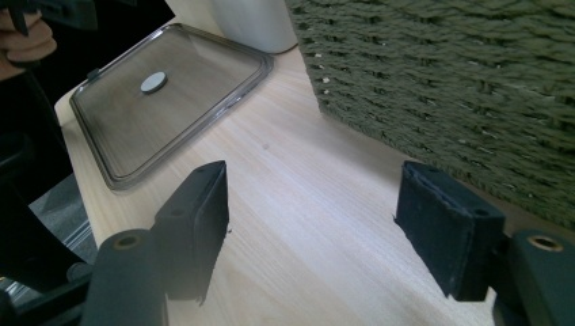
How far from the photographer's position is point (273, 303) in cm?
16.0

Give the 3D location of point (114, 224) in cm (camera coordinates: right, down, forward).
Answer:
(-14.3, 5.2, 24.3)

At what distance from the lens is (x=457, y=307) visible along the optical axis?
0.131 meters

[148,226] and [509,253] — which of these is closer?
[509,253]

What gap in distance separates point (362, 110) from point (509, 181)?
89mm

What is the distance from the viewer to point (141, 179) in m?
0.266

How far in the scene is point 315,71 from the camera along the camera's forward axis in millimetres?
203

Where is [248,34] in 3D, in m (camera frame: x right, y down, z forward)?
(-0.041, -0.138, 0.319)

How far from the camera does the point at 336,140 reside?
215mm

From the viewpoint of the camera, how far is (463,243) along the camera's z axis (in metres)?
0.068

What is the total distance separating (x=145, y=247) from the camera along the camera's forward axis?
0.064 m

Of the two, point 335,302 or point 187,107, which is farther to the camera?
point 187,107

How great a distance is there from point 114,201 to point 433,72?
10.44 inches

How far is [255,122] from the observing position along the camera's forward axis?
261 millimetres

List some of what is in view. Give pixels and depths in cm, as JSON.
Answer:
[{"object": "lid", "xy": [152, 82], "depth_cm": 37.2}]

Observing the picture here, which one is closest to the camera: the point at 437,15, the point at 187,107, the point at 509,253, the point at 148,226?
the point at 509,253

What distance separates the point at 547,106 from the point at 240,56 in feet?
0.975

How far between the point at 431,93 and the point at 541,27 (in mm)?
51
